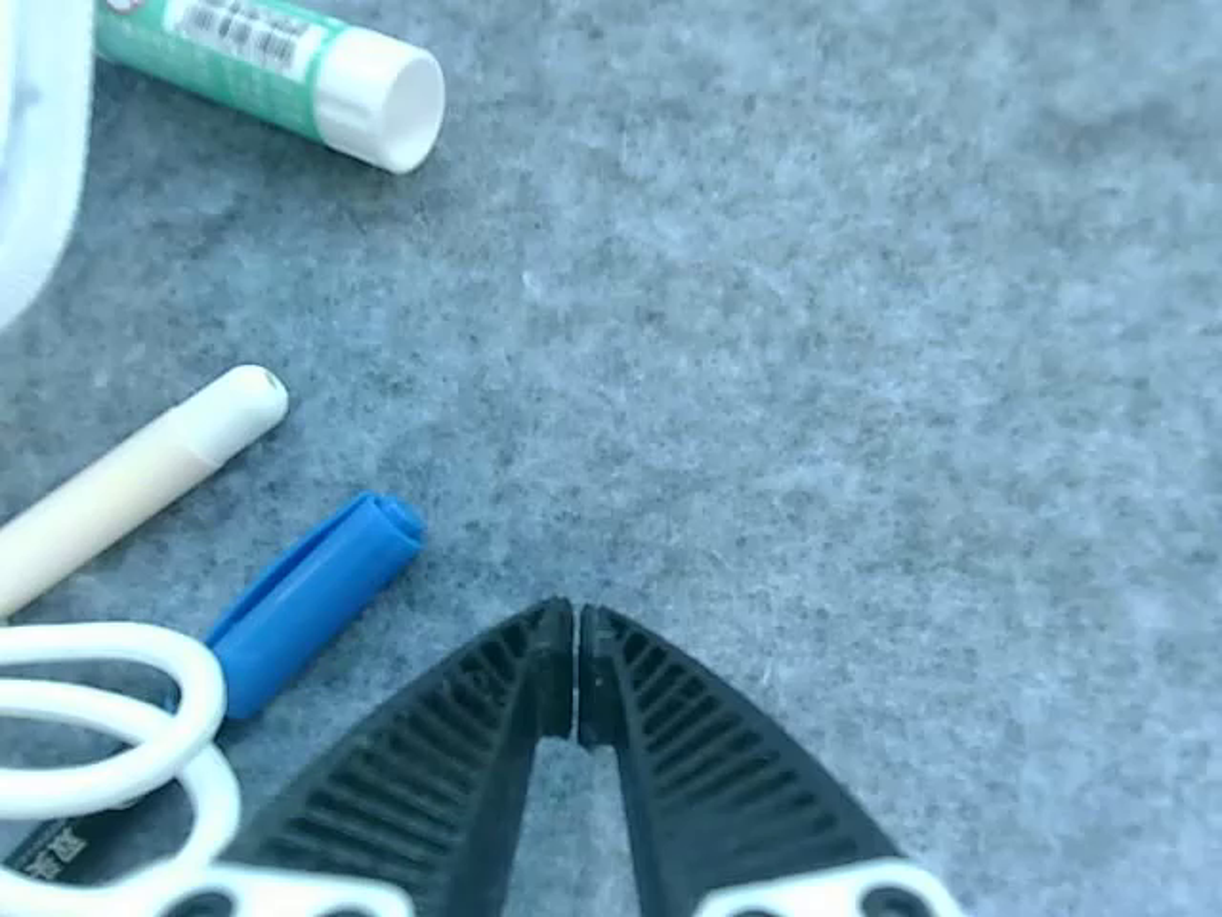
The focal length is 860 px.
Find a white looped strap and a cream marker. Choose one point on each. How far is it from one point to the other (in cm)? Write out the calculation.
White looped strap: at (96, 717), depth ~ 12.8 cm
Cream marker: at (134, 480), depth ~ 14.0 cm
Difference across the image ~ 3.5 cm
Depth difference = 14.0 - 12.8 = 1.2 cm
Distance = sqrt(difference across the image**2 + depth difference**2) = sqrt(3.5**2 + 1.2**2) = 3.7 cm
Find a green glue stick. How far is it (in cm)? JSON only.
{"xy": [270, 65], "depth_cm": 14.0}
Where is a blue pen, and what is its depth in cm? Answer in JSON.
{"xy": [308, 598], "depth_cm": 13.5}
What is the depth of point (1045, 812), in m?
0.131
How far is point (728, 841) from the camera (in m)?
0.083
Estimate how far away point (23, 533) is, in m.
0.140
